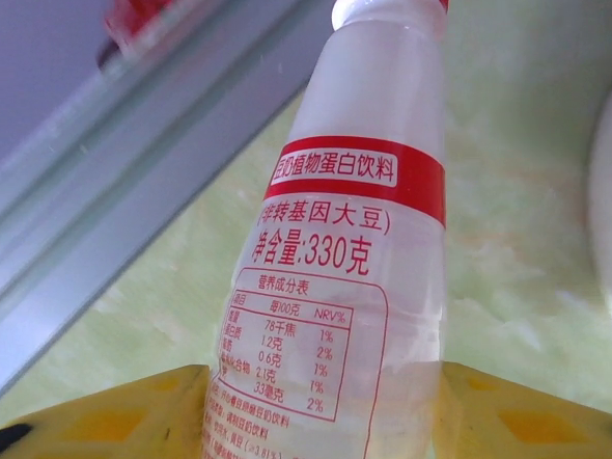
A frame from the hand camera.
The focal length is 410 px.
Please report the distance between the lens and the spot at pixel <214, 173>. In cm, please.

The camera is 17.4 centimeters from the spot at pixel <214, 173>.

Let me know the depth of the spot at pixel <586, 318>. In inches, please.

Depth: 6.8 inches.

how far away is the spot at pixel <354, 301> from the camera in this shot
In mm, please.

Roughly 67 millimeters from the viewpoint.

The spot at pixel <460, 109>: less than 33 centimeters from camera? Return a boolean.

True

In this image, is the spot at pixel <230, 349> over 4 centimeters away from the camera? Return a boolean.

True

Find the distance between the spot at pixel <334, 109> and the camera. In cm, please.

About 8.5 centimeters from the camera.

